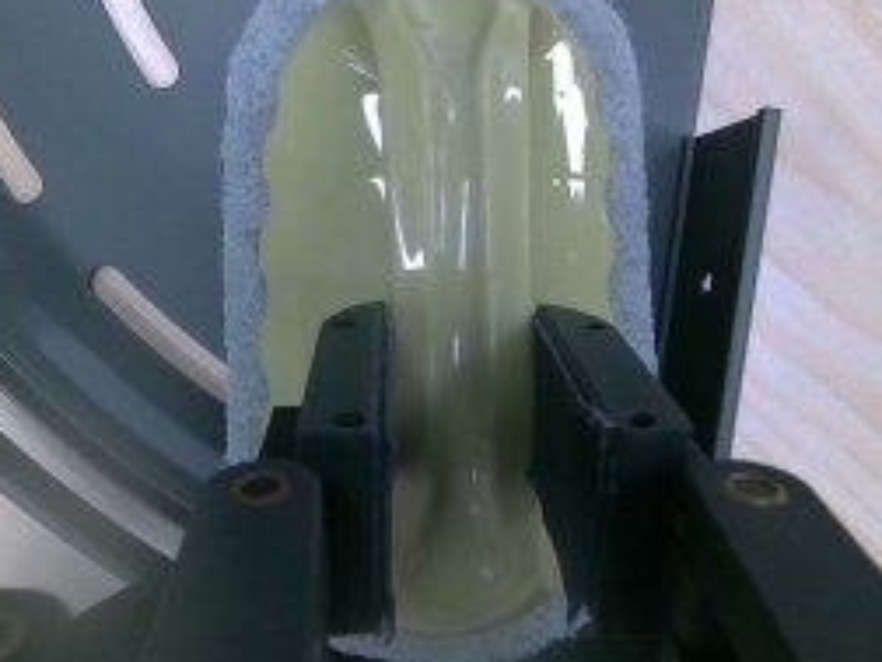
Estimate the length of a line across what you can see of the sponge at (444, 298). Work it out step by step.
Physical span ≈ 7.5 cm
Edges: (229, 304), (645, 294)
Apparent span = √((645 − 229)² + (304 − 294)²) = 416 px
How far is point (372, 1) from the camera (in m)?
0.102
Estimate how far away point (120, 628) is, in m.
0.063
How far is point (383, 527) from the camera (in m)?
0.079
